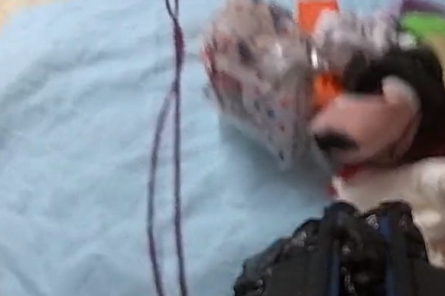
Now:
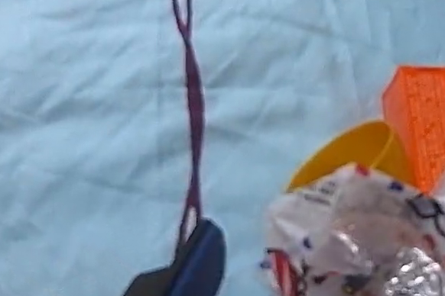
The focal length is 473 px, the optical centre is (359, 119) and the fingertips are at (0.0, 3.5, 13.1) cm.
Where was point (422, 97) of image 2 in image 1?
[310, 11]
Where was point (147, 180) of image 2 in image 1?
[147, 81]
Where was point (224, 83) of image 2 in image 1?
[197, 34]
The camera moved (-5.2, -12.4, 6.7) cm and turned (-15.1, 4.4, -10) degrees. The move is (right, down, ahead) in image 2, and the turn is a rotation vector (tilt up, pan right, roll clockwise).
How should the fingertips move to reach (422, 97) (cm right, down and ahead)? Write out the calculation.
Same point in image 1: (310, 11)
Lens distortion: small
Corrected for the turn = (310, 11) rotated by (15.1, -4.4, 10) degrees = (299, -145)
Disparity in y = -145 − 97 = -242 px
Pixels from centre = -145 − 119 = -264 px
Depth = (focal length × move down − pixels from centre × move ahead) ÷ disparity = (473 × (-12.4) − (-264) × 6.7) ÷ (-242) = (-5865.2 − (-1768.8)) ÷ (-242) = -4096.4 ÷ (-242) = 16.9 cm
Right of the camera = (x − centre x) × depth ÷ focal length = (422 − 359) × 16.9 ÷ 473 = 2.3 cm
Down from the camera = (y − centre y) × depth ÷ focal length = (97 − 119) × 16.9 ÷ 473 = -0.8 cm
Offset = (right, down, depth) − fingertips = (2.3, -0.8, 16.9) − (0.0, 3.5, 13.1) = (2.3, -4.3, 3.8) cm
Between the fingers? no
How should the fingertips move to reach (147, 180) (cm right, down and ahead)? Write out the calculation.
Same point in image 1: (147, 81)
Lens distortion: significant, but it mostly cancels in the depth
Corrected for the turn = (147, 81) rotated by (15.1, -4.4, 10) degrees = (107, -99)
Disparity in y = -99 − 180 = -279 px
Pixels from centre = -99 − 119 = -218 px
Depth = (focal length × move down − pixels from centre × move ahead) ÷ disparity = (473 × (-12.4) − (-218) × 6.7) ÷ (-279) = (-5865.2 − (-1460.6)) ÷ (-279) = -4404.6 ÷ (-279) = 15.8 cm
Right of the camera ≈ -7.7 cm
Down from the camera ≈ 2.2 cm
Offset = (right, down, depth) − fingertips = (-7.7, 2.2, 15.8) − (0.0, 3.5, 13.1) = (-7.7, -1.3, 2.7) cm
Between the fingers? no
